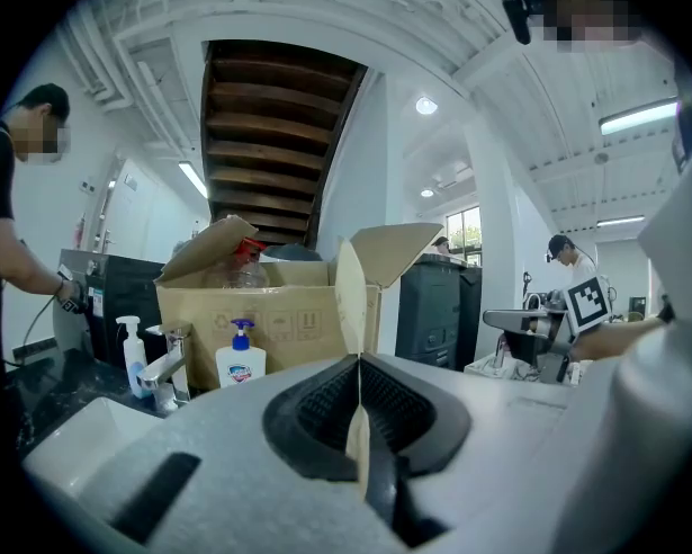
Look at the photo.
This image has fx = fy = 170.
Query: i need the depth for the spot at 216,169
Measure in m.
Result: 1.34 m
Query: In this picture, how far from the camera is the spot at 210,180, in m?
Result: 1.38 m
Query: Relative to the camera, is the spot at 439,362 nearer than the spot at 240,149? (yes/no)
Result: yes
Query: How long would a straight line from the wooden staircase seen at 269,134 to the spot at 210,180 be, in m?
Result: 0.80 m
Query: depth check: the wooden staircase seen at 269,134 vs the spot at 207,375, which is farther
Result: the wooden staircase seen at 269,134
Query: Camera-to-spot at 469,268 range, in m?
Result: 1.19 m
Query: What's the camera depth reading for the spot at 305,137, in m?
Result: 1.23 m
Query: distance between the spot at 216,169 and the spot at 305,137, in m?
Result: 0.99 m
